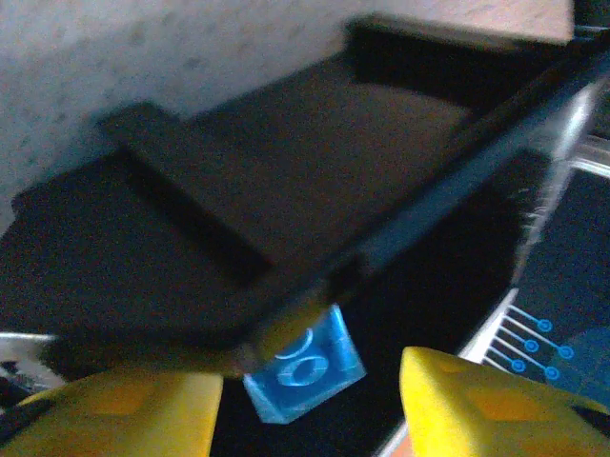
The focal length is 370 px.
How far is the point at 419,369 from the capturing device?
7.8 cm

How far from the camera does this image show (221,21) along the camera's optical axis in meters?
0.100

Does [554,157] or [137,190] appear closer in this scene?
[137,190]

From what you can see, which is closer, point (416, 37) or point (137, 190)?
point (137, 190)

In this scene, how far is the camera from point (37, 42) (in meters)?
0.076

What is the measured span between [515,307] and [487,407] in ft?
1.956

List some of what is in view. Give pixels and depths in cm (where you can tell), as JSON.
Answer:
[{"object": "black container", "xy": [287, 171], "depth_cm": 7.6}, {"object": "blue lego", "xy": [305, 366]}]

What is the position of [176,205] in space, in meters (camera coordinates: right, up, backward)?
(-0.025, 0.004, -0.071)

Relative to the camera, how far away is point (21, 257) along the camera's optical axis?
6.7cm

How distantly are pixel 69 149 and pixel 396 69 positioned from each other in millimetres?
92

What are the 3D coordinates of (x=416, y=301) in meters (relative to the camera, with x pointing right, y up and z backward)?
(0.051, -0.034, -0.171)

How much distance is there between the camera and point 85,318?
0.050 m

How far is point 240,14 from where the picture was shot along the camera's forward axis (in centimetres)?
10.3

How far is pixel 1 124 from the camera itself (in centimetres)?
7.8

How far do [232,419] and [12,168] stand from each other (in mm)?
111

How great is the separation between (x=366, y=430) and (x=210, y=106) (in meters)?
0.126

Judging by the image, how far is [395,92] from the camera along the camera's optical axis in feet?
0.330

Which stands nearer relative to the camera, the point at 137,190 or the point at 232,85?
the point at 137,190
